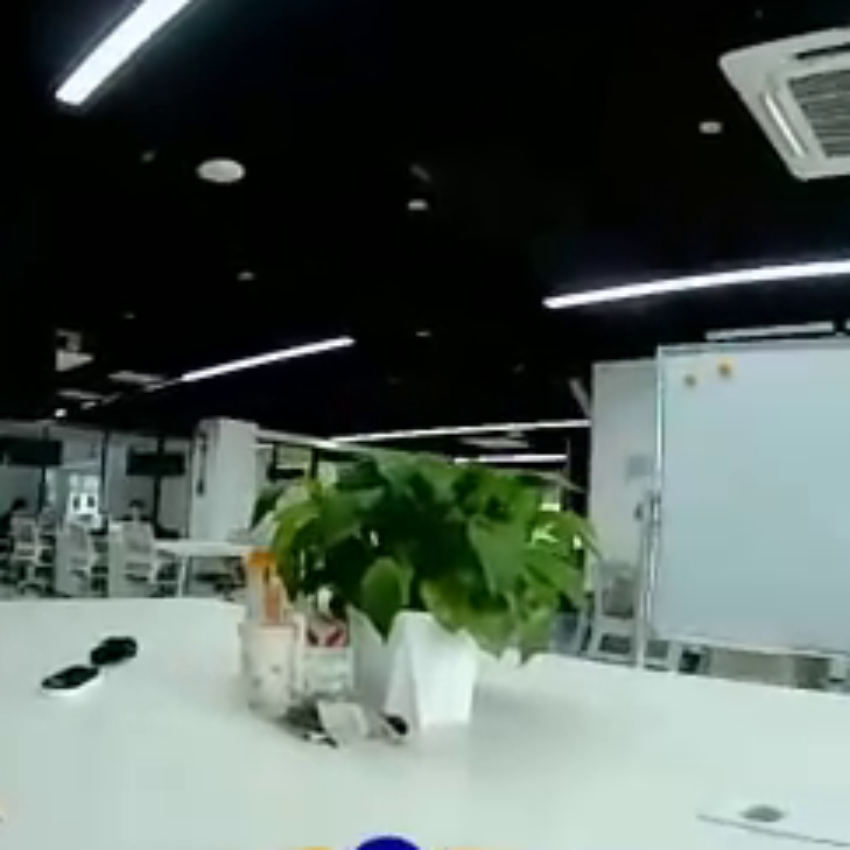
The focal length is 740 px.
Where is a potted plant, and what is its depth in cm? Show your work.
Position in the image: (438, 554)
Endpoints: (368, 456), (503, 652)
Size in the image = √((503 - 368)² + (652 - 456)²) = 238 px
Actual size ≈ 25.0 cm
Distance from the camera = focal length · actual size / size in the image = 740 · 25.0 / 238 = 77.7 cm
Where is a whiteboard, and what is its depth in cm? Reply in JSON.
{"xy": [830, 466], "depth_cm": 115.9}
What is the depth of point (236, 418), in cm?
585.8
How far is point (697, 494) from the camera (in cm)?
135.5
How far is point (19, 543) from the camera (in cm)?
587.5
